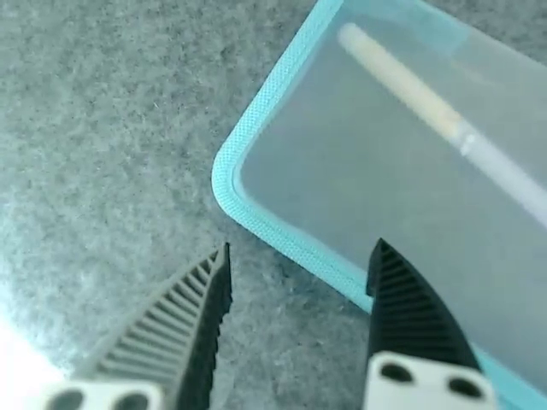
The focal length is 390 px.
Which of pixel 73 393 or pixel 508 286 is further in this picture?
pixel 508 286

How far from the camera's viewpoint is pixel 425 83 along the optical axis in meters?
0.181

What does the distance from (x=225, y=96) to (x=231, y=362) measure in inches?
4.79

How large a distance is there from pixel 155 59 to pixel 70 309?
12.4cm

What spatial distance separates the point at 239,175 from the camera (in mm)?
179

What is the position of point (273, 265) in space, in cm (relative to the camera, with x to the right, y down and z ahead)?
(0.1, 2.6, 17.3)

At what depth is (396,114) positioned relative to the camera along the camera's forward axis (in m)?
0.179

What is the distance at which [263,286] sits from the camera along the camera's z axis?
172 millimetres

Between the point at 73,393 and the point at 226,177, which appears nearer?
the point at 73,393

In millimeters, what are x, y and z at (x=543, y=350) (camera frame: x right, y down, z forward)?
(116, 62, 165)

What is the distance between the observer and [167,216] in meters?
0.178

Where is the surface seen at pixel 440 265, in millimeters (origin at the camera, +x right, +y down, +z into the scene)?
(74, 26, 171)

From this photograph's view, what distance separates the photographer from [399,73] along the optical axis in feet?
0.596

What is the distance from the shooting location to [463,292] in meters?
0.169

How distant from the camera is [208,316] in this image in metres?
0.100

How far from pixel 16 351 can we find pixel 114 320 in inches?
1.88

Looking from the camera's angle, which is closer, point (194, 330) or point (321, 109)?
point (194, 330)

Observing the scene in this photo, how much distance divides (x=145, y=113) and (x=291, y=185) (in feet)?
0.257

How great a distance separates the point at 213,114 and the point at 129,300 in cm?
9.4

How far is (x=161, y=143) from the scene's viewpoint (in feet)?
0.600
